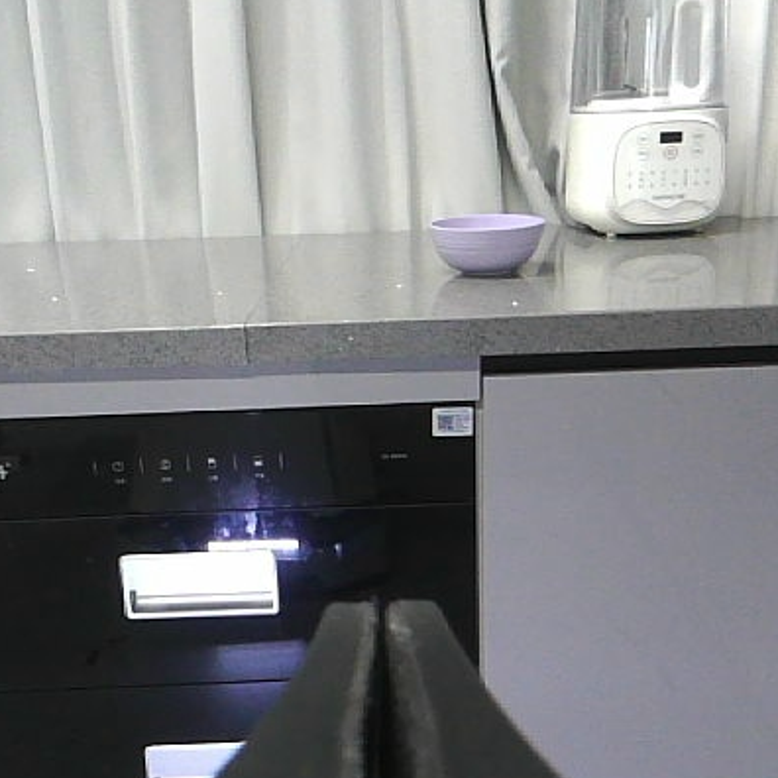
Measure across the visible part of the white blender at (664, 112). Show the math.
Real size ≈ 20.6 cm
Edge pixels: (570, 112), (725, 112)
Apparent size = 725 - 570 = 155 px
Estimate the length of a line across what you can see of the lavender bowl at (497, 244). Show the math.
Real size ≈ 11.5 cm
Edge pixels: (435, 244), (537, 244)
Apparent size = 537 - 435 = 102 px
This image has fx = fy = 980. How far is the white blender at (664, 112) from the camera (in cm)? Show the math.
Depth = focal length * real size / apparent size = 980 * 20.6 / 155 = 130.2 cm
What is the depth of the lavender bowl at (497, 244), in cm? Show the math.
Depth = focal length * real size / apparent size = 980 * 11.5 / 102 = 110.5 cm
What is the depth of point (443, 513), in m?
1.025
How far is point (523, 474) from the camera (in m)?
1.006
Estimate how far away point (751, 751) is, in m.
1.124
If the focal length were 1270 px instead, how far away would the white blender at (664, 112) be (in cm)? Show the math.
Depth = focal length * real size / apparent size = 1270 * 20.6 / 155 = 168.8 cm
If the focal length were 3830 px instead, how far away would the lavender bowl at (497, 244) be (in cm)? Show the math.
Depth = focal length * real size / apparent size = 3830 * 11.5 / 102 = 431.8 cm
